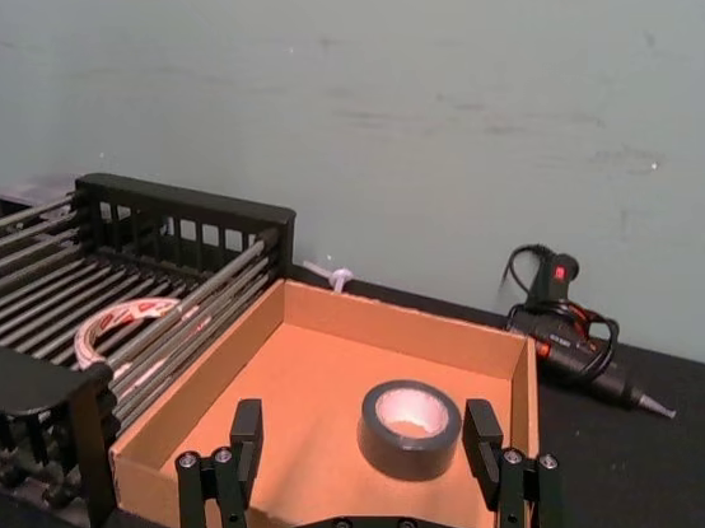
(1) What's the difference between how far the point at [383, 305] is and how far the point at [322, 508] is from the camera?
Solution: Around 4.9 in deeper.
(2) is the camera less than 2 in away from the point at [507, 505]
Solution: nope
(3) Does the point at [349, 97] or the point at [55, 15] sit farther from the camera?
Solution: The point at [55, 15] lies farther out.
